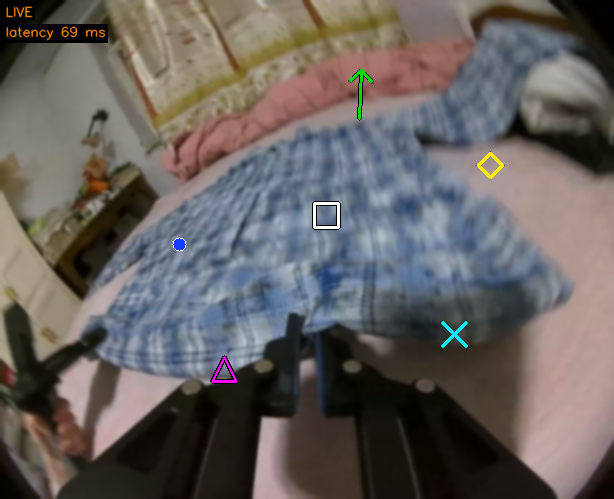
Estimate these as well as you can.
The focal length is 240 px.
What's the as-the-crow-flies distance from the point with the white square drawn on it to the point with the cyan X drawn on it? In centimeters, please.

Estimated: 16.9 cm.

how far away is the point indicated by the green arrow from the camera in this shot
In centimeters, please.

Approximately 67.7 cm.

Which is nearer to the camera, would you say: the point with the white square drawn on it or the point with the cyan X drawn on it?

The point with the cyan X drawn on it is the nearer one.

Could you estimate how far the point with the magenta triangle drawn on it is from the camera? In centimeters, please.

It's 14.5 cm away.

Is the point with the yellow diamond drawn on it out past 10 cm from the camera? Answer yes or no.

Yes

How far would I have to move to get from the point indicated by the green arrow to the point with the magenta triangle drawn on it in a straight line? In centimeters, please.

Roughly 100.0 cm in a straight line.

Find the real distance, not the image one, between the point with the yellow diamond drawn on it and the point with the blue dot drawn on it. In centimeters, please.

About 47.6 cm, straight-line.

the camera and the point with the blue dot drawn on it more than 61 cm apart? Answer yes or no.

No

